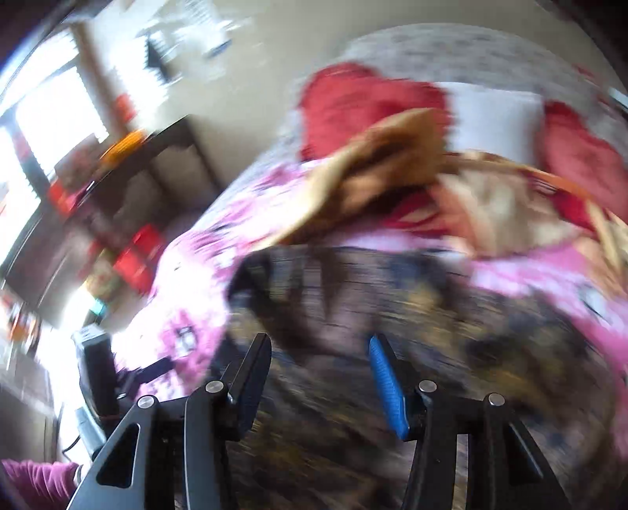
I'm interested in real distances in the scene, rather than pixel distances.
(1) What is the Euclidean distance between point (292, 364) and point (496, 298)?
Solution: approximately 18.7 cm
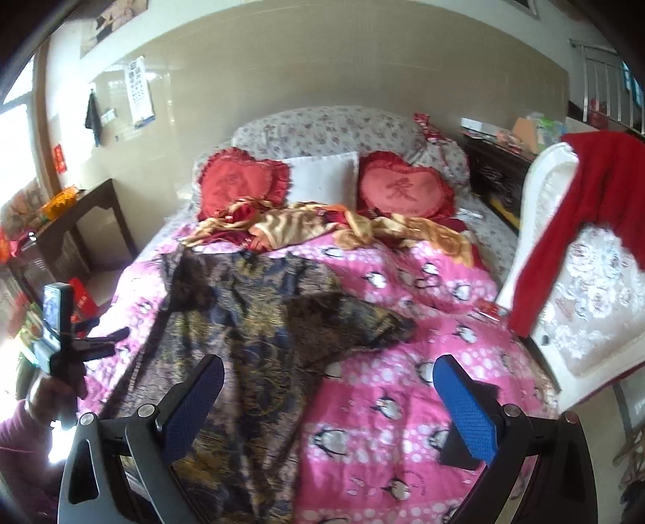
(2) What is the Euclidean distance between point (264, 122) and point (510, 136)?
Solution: approximately 127.7 cm
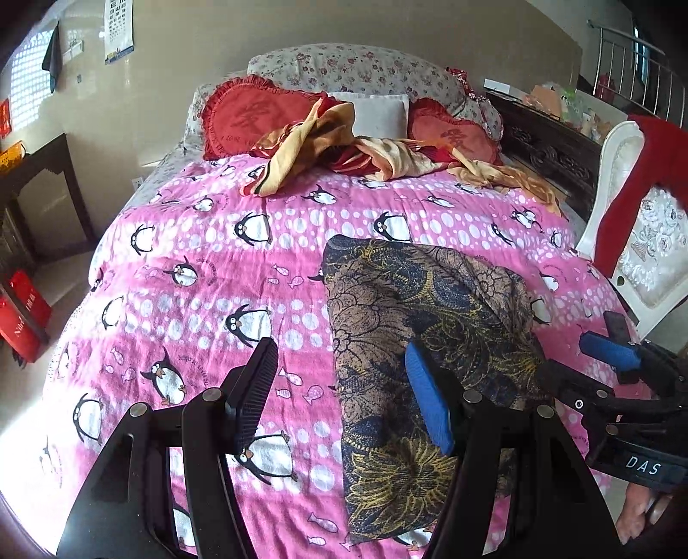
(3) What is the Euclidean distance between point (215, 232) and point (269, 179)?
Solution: approximately 10.5 cm
